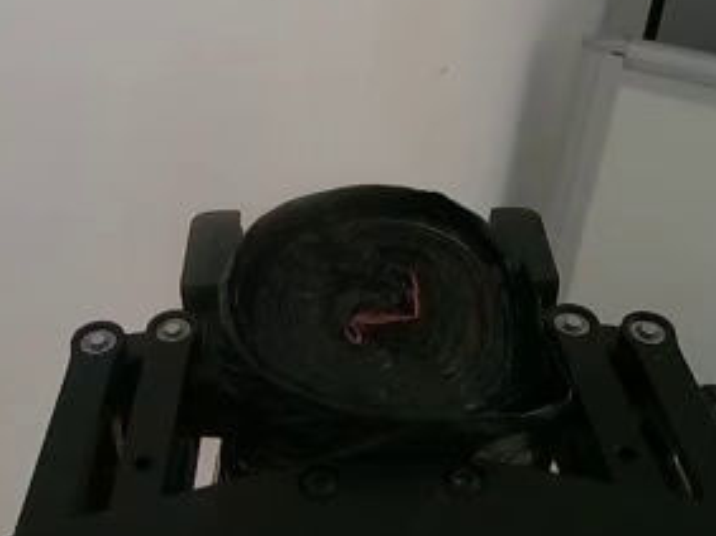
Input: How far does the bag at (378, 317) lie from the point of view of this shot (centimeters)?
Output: The bag at (378, 317) sits about 15.6 cm away.
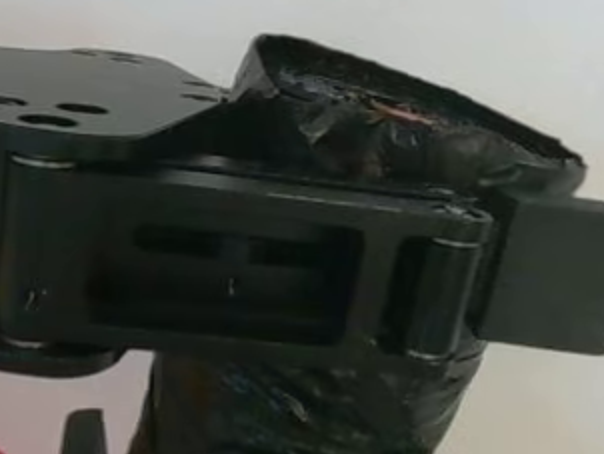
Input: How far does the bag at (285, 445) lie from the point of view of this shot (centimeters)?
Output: The bag at (285, 445) sits about 10.9 cm away.
